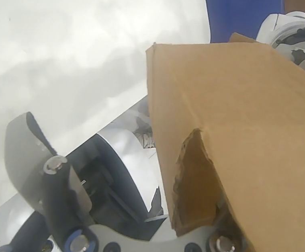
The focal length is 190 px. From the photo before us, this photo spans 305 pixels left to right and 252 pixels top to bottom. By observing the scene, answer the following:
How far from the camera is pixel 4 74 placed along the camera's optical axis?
0.223 meters

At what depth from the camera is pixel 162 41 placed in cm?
42.1

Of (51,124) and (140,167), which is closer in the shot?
(51,124)

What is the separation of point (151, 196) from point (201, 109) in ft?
3.032

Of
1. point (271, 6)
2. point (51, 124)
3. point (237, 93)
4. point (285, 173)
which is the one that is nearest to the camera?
point (285, 173)

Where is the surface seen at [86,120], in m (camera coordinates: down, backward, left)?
(-0.009, -0.313, 0.108)

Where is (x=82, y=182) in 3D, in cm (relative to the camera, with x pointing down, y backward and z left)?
(22.2, -76.4, 27.6)

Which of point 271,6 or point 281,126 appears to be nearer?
point 281,126

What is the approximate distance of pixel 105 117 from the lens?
0.340 m

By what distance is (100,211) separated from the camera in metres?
0.755

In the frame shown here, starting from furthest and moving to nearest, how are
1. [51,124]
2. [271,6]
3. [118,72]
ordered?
[271,6]
[118,72]
[51,124]

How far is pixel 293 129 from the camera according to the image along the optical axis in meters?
0.078

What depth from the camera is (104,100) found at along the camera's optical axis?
1.091 ft

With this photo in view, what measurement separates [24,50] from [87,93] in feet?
0.334

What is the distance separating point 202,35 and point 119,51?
0.312m

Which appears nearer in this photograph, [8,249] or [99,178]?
[8,249]

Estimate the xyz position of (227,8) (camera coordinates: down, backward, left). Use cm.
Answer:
(-35.0, -54.7, -22.4)

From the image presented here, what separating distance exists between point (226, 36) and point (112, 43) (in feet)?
1.419

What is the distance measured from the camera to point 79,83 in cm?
29.5

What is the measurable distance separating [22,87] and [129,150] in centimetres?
59.7

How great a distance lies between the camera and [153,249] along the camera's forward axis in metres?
0.058

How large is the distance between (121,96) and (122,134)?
469 millimetres

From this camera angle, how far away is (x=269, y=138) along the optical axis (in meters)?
0.074
